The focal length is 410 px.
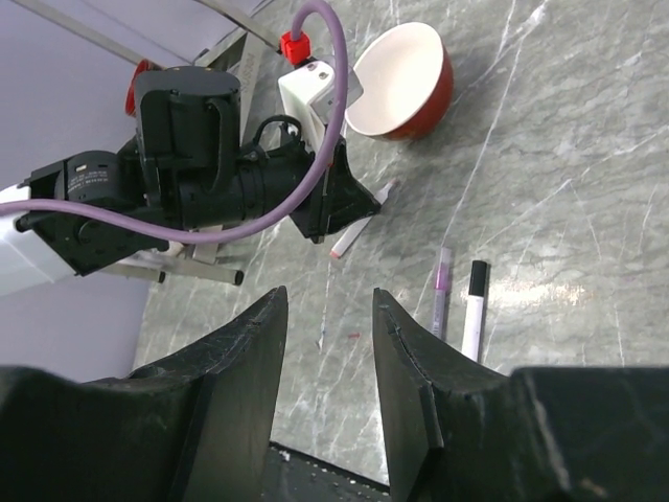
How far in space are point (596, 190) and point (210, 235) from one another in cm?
28.3

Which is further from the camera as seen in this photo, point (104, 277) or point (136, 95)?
point (104, 277)

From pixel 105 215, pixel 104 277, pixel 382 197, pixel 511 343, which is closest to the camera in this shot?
pixel 105 215

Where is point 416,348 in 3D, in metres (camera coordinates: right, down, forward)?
(0.016, 0.022, 0.091)

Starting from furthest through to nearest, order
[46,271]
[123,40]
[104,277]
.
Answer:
[123,40] > [104,277] > [46,271]

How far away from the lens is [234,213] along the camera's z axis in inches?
13.06

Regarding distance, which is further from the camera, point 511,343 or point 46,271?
point 511,343

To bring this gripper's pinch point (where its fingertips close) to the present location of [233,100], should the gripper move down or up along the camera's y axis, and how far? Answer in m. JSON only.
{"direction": "up", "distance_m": 0.118}

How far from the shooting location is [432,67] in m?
0.40

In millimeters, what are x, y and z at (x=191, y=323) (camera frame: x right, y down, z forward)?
(-245, 122, 666)

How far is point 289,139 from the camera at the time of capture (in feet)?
1.19

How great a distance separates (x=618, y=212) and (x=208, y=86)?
30.1 cm

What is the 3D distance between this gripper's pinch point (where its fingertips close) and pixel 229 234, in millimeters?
145

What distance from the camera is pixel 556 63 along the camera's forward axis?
35.0 centimetres

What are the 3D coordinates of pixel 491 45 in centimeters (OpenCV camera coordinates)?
(14.7, -19.9, 40.0)

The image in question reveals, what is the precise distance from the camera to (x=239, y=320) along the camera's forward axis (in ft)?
0.36

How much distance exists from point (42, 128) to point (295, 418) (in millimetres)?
694

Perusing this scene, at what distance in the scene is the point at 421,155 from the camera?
42.7 cm

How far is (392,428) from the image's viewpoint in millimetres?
89

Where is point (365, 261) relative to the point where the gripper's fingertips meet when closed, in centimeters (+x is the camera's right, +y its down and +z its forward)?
(3.0, -0.4, 29.6)

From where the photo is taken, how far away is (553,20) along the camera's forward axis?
0.36 metres

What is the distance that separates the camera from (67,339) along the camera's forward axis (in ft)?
2.43

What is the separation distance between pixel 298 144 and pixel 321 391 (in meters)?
0.26

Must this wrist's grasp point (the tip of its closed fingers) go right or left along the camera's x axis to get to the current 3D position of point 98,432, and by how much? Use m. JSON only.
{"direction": "left", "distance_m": 0.020}

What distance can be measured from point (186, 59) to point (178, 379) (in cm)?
105.4

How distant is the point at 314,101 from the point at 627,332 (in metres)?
0.27

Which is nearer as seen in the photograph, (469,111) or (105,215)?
(105,215)
